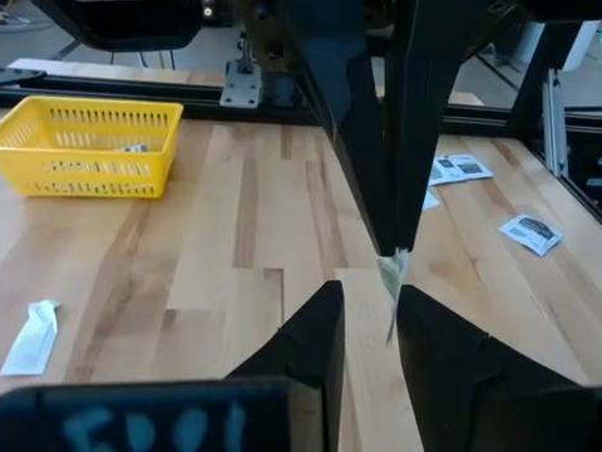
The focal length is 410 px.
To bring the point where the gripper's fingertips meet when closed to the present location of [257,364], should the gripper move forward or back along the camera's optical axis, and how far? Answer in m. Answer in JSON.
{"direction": "back", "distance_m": 0.043}

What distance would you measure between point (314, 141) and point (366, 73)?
1.444 ft

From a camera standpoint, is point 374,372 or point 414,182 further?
point 374,372

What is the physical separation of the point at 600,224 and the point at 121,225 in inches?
19.85

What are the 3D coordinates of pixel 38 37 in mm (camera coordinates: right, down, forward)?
(-2016, -1457, 3317)

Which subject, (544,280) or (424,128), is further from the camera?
(544,280)

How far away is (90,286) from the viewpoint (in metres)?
0.322

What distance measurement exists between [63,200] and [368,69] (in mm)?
387

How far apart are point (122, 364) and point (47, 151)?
20.8 cm

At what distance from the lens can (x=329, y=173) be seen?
1.559 feet

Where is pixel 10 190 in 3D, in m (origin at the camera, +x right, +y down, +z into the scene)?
(-0.275, -0.034, 0.410)

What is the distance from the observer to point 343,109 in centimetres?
10.2

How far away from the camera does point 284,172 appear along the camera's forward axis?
1.537ft

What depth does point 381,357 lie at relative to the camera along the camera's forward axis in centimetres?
28.5

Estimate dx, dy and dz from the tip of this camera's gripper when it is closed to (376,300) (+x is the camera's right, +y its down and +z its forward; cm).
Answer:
(4.2, 4.1, 21.9)

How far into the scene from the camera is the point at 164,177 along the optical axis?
41.5cm

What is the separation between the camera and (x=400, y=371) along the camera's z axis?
0.908 feet

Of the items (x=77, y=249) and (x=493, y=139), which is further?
(x=493, y=139)

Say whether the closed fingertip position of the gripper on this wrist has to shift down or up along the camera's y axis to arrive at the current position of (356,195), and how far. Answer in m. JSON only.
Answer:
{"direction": "up", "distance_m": 0.028}

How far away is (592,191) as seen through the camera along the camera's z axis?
641mm

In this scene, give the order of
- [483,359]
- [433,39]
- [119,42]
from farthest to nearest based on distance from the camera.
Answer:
[119,42] → [433,39] → [483,359]

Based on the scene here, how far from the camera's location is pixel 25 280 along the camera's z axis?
323 millimetres

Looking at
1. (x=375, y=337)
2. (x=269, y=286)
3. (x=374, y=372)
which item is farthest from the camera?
(x=269, y=286)

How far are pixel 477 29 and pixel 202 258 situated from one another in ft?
0.959

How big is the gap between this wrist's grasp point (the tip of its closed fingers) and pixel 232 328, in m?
0.210

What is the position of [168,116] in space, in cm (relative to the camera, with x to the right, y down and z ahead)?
(-14.4, -12.0, 46.1)

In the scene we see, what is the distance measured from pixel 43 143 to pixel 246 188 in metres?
0.218
